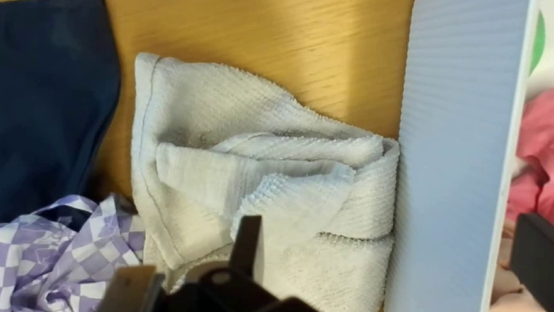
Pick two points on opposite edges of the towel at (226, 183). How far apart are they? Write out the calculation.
Actual span ≈ 19.5 cm
Endpoints: (131, 162), (392, 220)
Apparent span = √((392 - 131)² + (220 - 162)²) = 267 px
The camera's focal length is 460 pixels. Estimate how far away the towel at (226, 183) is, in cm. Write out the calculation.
Distance = focal length × actual span / apparent span = 460 × 19.5 / 267 = 33.6 cm
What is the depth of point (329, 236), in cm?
33.8
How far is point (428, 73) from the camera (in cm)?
30.2
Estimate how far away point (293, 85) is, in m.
0.34
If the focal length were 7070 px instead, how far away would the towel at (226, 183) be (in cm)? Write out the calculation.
Distance = focal length × actual span / apparent span = 7070 × 19.5 / 267 = 516.3 cm
